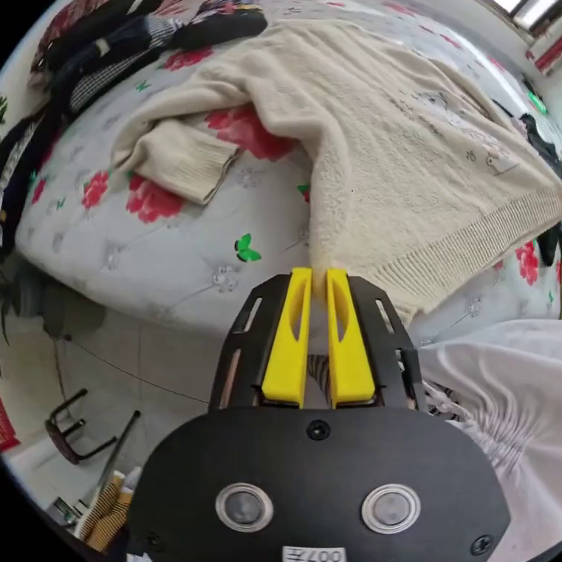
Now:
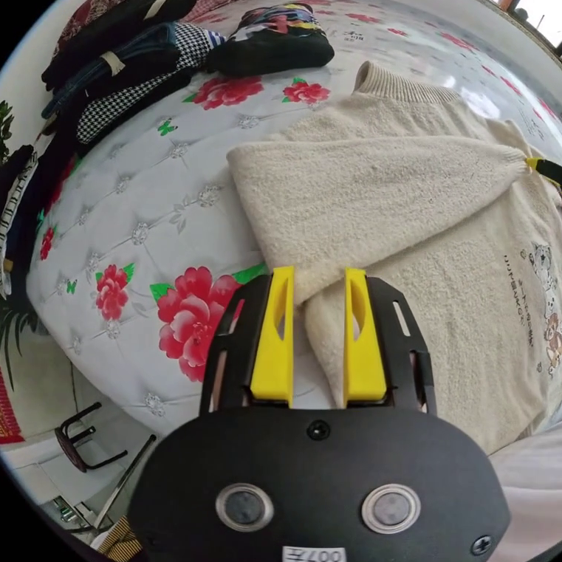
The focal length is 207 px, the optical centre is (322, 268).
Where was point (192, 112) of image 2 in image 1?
[162, 74]
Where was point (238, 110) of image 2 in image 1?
[195, 68]
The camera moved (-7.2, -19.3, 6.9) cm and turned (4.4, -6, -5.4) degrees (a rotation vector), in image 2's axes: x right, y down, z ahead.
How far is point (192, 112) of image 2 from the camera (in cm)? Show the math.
Same point in image 1: (162, 74)
Lens distortion: too large to triangulate
Depth by eye ~ 27.2 cm
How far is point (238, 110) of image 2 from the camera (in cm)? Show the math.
Same point in image 1: (195, 68)
Lens distortion: too large to triangulate
Depth by eye ~ 27.6 cm
